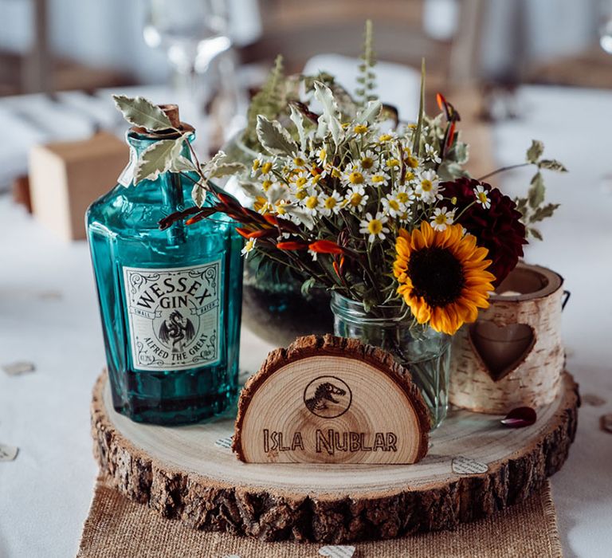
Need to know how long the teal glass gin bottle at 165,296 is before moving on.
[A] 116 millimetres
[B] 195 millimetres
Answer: B
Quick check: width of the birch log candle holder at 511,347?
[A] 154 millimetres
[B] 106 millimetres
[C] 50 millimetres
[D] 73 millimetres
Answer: D
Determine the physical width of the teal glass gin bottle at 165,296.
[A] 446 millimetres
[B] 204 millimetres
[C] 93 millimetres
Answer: C
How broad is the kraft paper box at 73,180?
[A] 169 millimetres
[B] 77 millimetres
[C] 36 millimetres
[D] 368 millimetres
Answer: B
